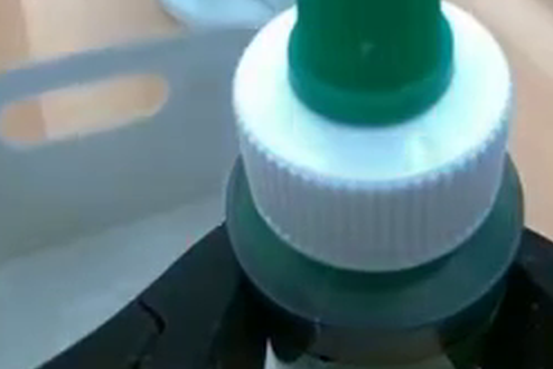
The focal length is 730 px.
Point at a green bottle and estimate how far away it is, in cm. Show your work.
Pixel: (375, 188)
Opposite edges: (242, 156), (504, 156)
Size in the image = 504 - 242 = 262 px
Real size ~ 2.6 cm
Distance from the camera = focal length * real size / size in the image = 730 * 2.6 / 262 = 7.2 cm
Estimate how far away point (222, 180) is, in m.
0.288
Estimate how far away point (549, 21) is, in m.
0.404
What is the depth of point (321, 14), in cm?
6.7
